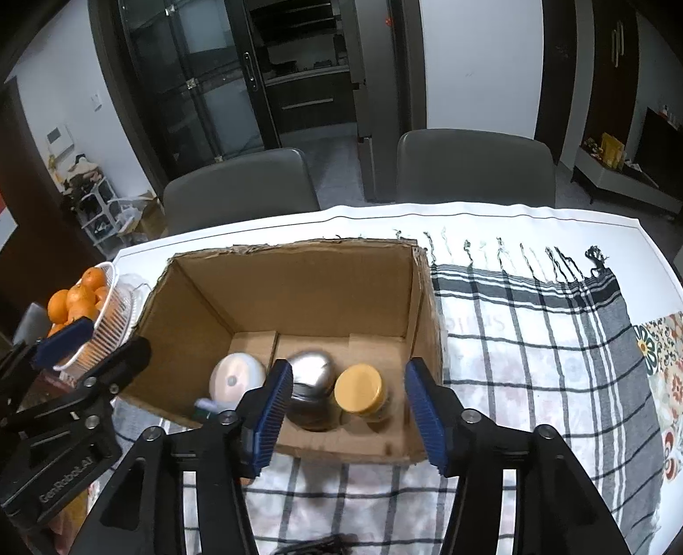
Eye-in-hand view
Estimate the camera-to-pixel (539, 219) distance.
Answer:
The depth is 40.8 cm.
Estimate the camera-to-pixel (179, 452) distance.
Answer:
The depth is 6.0 cm.
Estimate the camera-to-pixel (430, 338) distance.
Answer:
The depth is 14.7 cm.
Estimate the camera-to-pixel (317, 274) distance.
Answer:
The depth is 22.6 cm.
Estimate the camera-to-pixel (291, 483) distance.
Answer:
The depth is 21.1 cm.
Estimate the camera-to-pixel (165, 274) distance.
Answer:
The depth is 21.8 cm.
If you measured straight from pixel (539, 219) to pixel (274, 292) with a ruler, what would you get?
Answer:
They're about 48.4 cm apart.
